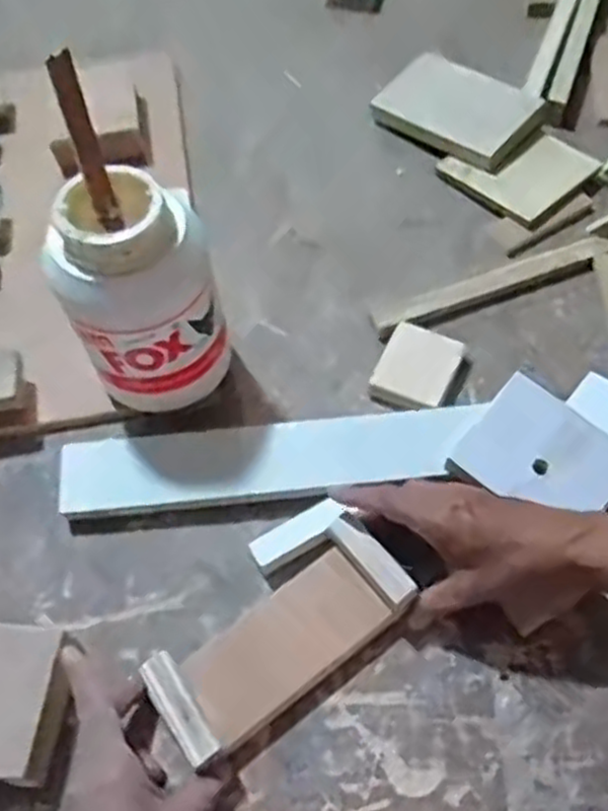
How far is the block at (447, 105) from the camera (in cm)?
69.8
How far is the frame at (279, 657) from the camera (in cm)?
47.3
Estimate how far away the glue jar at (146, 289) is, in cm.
50.8
